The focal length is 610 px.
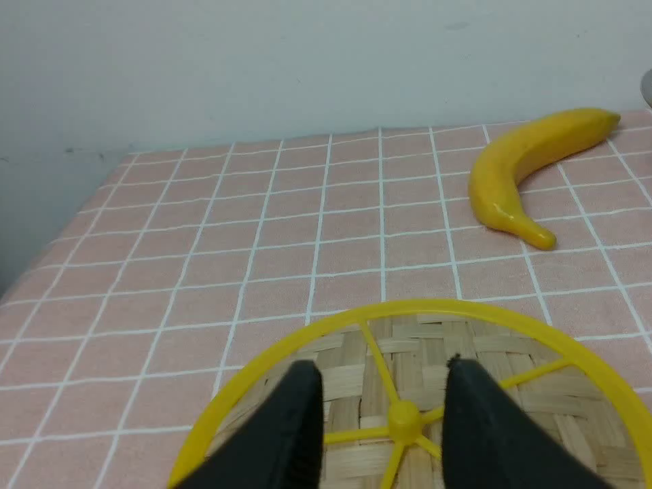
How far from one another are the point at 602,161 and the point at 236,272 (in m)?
0.293

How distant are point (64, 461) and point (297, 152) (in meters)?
0.333

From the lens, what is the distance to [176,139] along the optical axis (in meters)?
0.603

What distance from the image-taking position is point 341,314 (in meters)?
0.352

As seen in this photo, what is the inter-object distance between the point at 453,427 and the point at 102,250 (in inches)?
16.33

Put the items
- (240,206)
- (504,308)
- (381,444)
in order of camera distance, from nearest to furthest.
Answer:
(381,444)
(504,308)
(240,206)

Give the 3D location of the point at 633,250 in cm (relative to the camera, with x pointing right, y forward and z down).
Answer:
(19.4, 37.6, 0.4)

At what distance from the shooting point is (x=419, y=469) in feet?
0.845

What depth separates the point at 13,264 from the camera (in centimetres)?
72.3

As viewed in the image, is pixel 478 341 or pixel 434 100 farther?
pixel 434 100

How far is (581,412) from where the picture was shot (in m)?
0.263

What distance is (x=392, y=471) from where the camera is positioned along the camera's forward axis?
0.258m

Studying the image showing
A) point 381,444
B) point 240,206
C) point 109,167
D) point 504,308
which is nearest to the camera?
point 381,444

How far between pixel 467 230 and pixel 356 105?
0.199 meters

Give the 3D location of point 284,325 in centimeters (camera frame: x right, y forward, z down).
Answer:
(-2.5, 37.1, 4.9)

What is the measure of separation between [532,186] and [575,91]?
0.142 meters

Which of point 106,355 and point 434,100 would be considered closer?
point 106,355

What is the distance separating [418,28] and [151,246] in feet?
0.921

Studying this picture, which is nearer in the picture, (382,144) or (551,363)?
(551,363)

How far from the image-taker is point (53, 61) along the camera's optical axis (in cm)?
56.2

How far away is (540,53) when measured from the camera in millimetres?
521

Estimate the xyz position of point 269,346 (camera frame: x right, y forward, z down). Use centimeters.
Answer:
(-3.3, 35.8, 5.9)

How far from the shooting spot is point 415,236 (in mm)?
426
